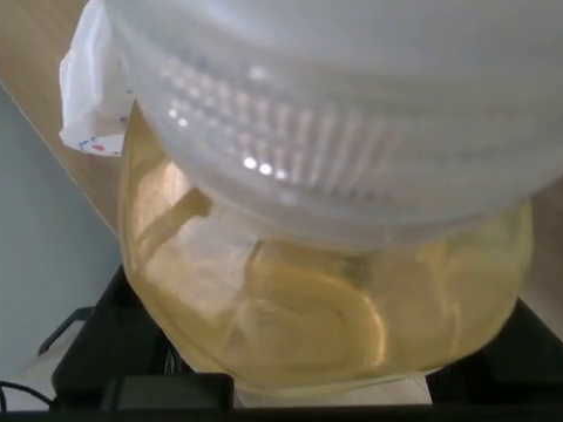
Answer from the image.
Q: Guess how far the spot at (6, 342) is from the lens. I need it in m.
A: About 1.070 meters
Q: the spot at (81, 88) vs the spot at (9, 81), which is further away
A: The spot at (9, 81)
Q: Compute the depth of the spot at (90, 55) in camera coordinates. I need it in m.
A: About 0.387 meters
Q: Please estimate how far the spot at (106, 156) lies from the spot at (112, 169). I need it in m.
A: About 0.022 meters
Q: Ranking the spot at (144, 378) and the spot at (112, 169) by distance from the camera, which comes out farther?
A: The spot at (112, 169)
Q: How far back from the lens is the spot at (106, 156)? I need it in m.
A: About 0.455 meters
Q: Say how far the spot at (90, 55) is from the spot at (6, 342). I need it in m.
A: About 1.071 meters
